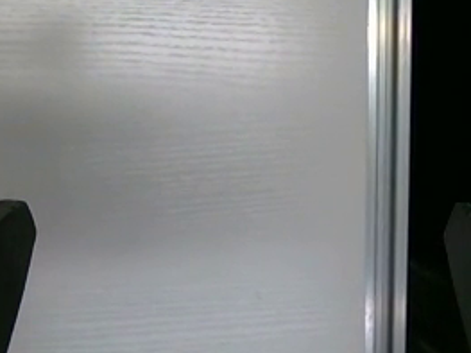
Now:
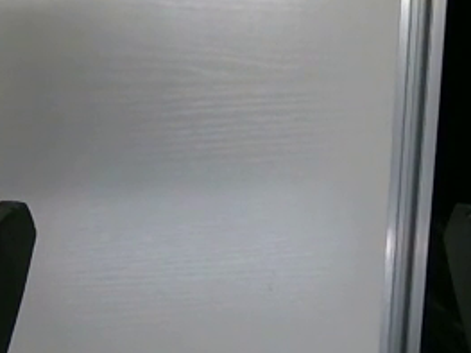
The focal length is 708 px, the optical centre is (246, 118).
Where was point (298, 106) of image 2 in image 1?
[280, 125]
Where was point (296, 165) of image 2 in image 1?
[280, 180]
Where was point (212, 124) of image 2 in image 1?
[202, 141]
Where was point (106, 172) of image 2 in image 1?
[106, 186]
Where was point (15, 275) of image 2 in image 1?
on the gripper
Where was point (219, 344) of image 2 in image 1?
out of view
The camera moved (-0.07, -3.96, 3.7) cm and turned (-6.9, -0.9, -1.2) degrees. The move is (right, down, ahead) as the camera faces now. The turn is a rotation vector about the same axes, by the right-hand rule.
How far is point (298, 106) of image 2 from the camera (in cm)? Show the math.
Same point in image 1: (280, 125)
Lens distortion: small
Without the rotation = (280, 125) rotated by (6.9, 0.9, 1.2) degrees = (292, 40)
Parallax in y = 40 - 106 = -66 px
Pixels from centre = 40 - 118 = -78 px
Depth = (focal length * move down - pixels from centre * move ahead) / parallax = (708 * (-3.96) - (-78) * 3.7) / (-66) = (-2803.68 - (-288.6)) / (-66) = -2515.08 / (-66) = 38.1 cm
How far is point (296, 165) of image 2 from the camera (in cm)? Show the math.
Same point in image 1: (280, 180)
Lens distortion: small
Without the rotation = (280, 180) rotated by (6.9, 0.9, 1.2) degrees = (291, 95)
Parallax in y = 95 - 165 = -70 px
Pixels from centre = 95 - 118 = -23 px
Depth = (focal length * move down - pixels from centre * move ahead) / parallax = (708 * (-3.96) - (-23) * 3.7) / (-70) = (-2803.68 - (-85.1)) / (-70) = -2718.58 / (-70) = 38.8 cm
